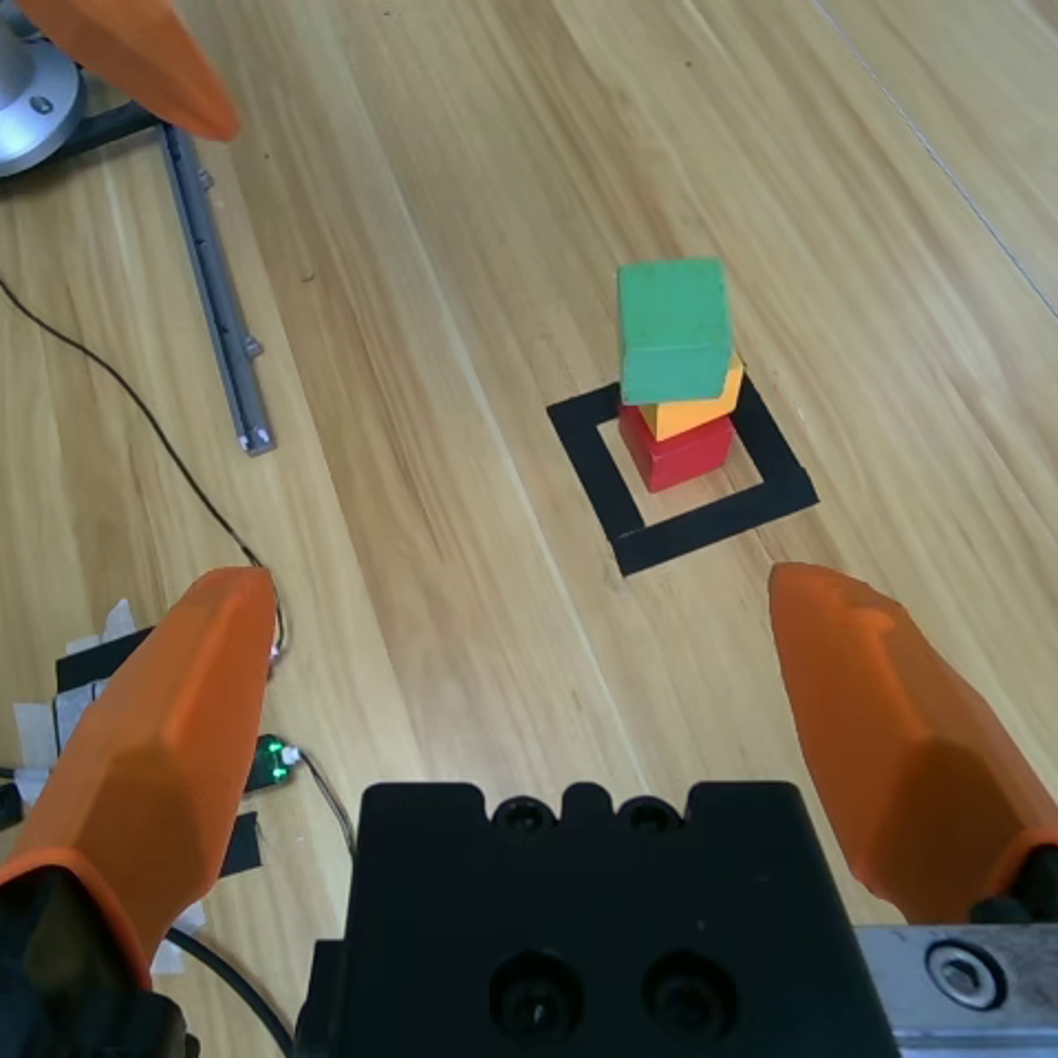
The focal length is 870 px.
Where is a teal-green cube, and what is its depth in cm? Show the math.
Pixel: (677, 336)
Edges: (674, 261), (678, 400)
Apparent size = sqrt((678 - 674)^2 + (400 - 261)^2) = 139 px
Real size ≈ 5.3 cm
Distance = focal length * real size / apparent size = 870 * 5.3 / 139 = 33.2 cm
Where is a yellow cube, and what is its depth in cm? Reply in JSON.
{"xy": [668, 419], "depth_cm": 37.1}
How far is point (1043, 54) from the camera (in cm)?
49.0
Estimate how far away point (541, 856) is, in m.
0.077
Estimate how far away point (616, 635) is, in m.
0.407
